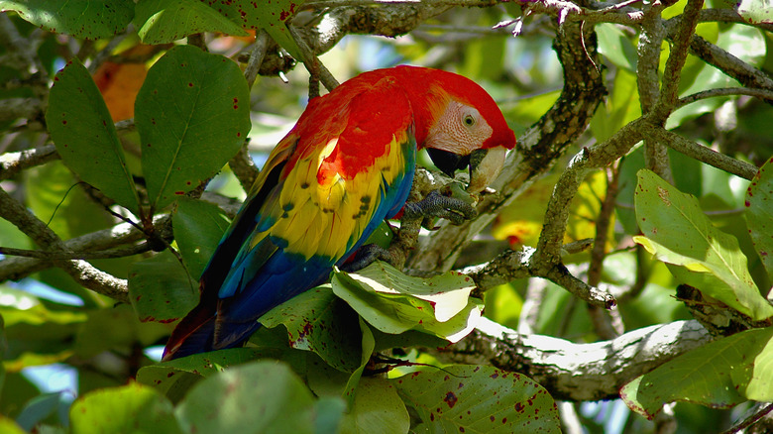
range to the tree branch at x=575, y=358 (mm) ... 1248
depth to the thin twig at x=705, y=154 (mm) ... 989
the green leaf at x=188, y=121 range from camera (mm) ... 1038
